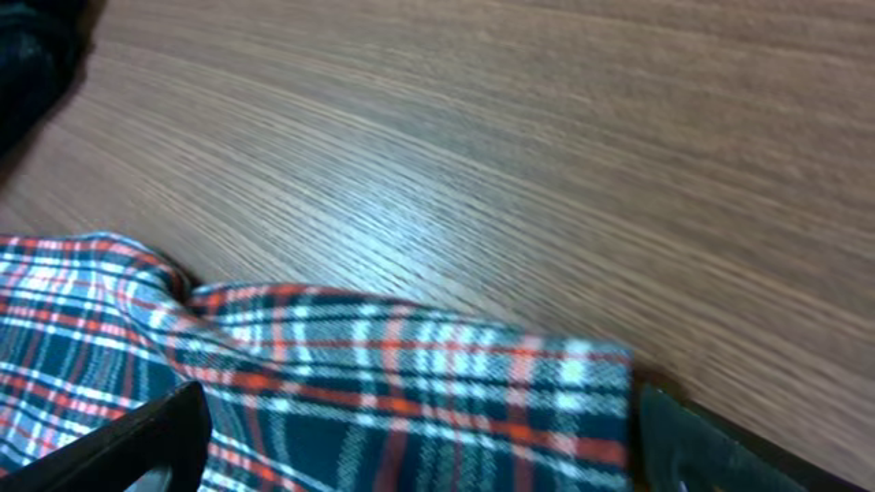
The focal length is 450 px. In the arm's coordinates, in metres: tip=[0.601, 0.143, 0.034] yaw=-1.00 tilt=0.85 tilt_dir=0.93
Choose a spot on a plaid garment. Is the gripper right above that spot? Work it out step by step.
Plaid garment: at (380, 394)
Where the gripper would land: (467, 407)
Error right in the image ≈ -0.029 m
Error up in the image ≈ 0.003 m
Image right, in the arm's axes = (cos(yaw), sin(yaw)) = (cos(-1.00), sin(-1.00)) = (0.540, -0.841)
Image up, in the arm's axes = (-sin(yaw), cos(yaw)) = (0.841, 0.540)
Move = error right × image right + error up × image up = -0.029 × (0.540, -0.841) + 0.003 × (0.841, 0.540) = (-0.013, 0.026) m
Goal = tip + move = (0.601, 0.143) + (-0.013, 0.026) = (0.588, 0.169) m
Distance to move = √((-0.013)² + 0.026²) = 0.029 m
Lined up (within 0.02 m)? 0.029 ≥ 0.02, so no
